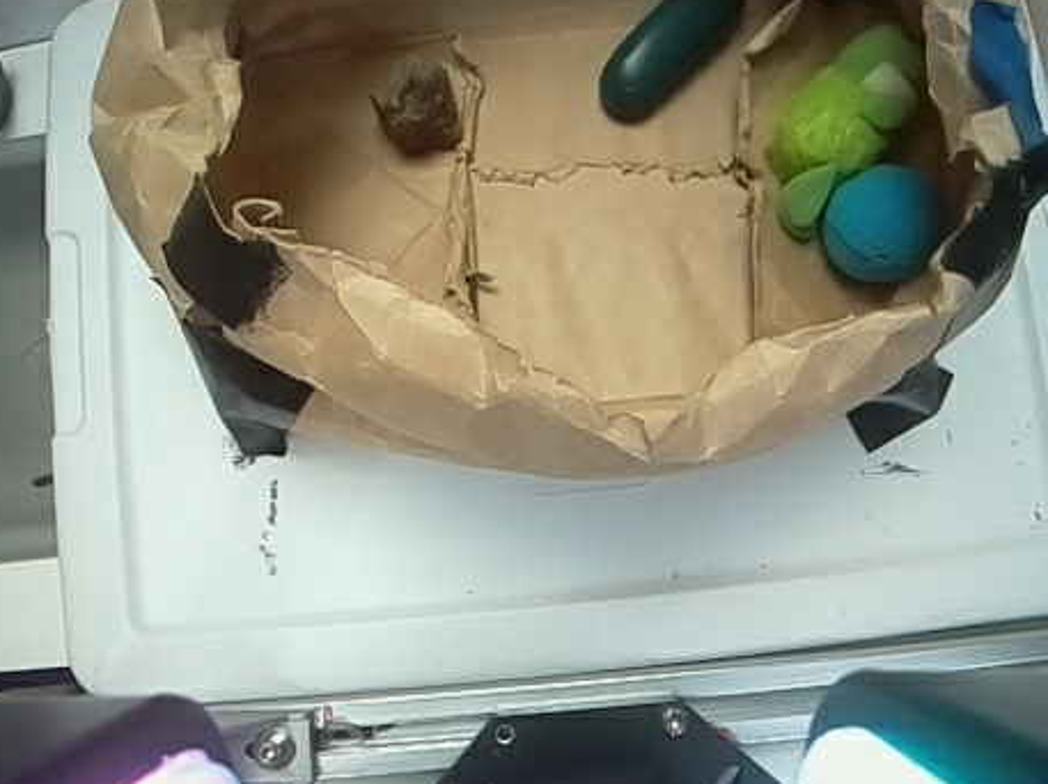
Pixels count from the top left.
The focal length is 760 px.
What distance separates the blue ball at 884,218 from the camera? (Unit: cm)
25.3cm

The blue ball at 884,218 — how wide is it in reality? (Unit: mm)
39mm

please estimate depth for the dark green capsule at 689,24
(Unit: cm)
27.7cm

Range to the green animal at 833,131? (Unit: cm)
25.5cm

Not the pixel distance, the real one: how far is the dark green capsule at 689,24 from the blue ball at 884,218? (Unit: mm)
105mm

